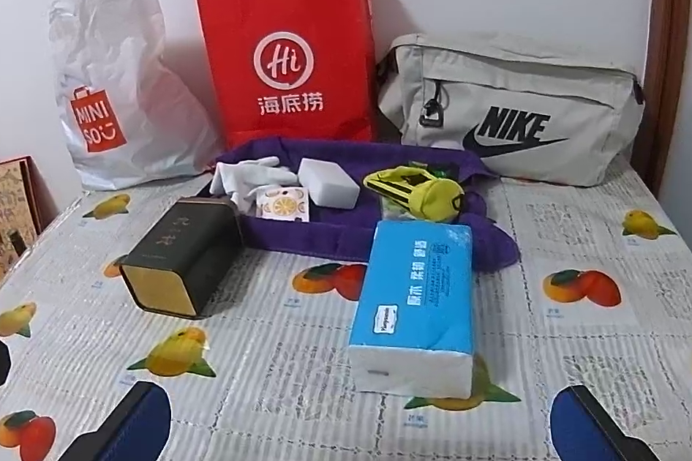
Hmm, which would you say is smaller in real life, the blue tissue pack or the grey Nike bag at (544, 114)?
the blue tissue pack
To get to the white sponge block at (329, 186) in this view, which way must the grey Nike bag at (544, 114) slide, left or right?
left
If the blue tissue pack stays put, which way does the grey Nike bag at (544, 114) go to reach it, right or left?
left
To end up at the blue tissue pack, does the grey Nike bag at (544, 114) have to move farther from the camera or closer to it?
closer
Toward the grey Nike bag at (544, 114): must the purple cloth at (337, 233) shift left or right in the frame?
right
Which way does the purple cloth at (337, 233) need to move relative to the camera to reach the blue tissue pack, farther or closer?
closer
